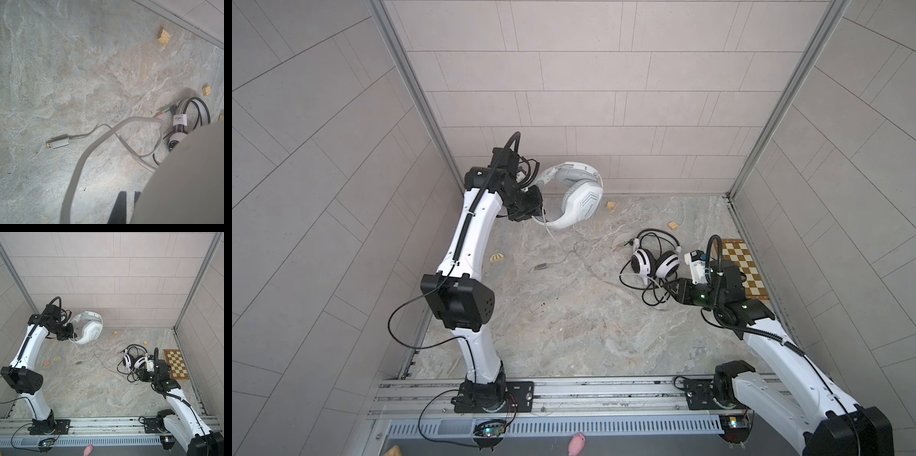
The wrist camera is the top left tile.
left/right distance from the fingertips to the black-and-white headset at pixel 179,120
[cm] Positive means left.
-16.5
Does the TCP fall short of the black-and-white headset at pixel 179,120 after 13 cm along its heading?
Yes
